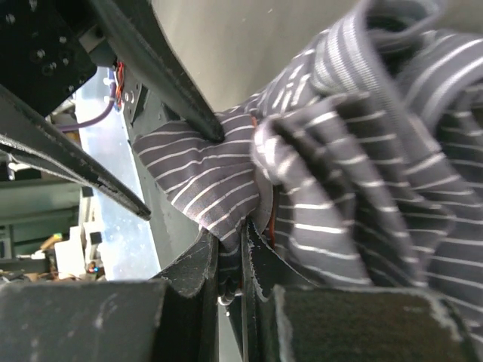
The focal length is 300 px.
How far would the fingers have to move in a straight line to touch the cloth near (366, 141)? Answer: 89 millimeters
